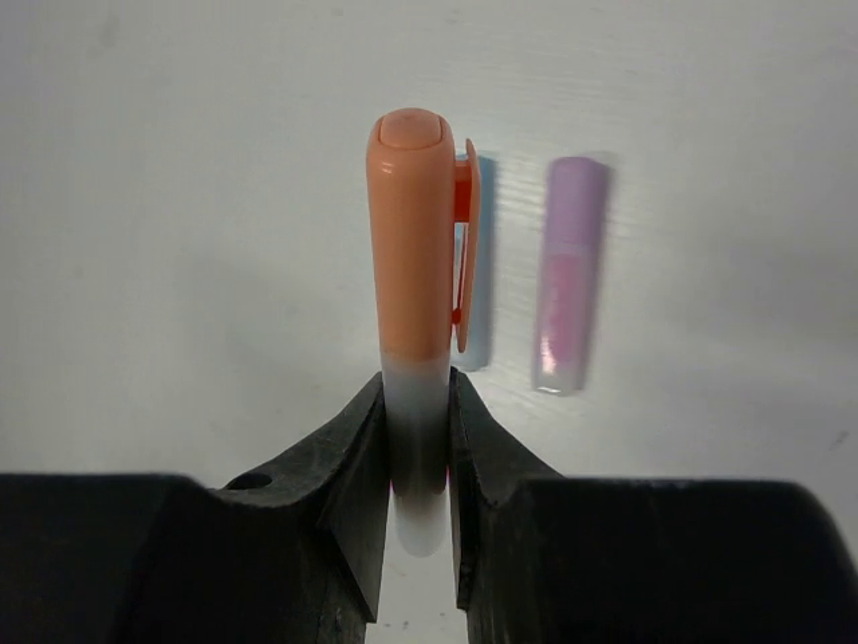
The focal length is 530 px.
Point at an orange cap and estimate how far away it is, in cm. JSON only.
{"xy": [424, 191], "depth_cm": 7.6}
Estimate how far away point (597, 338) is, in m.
0.269
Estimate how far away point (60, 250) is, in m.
0.516
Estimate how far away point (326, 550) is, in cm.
5.7
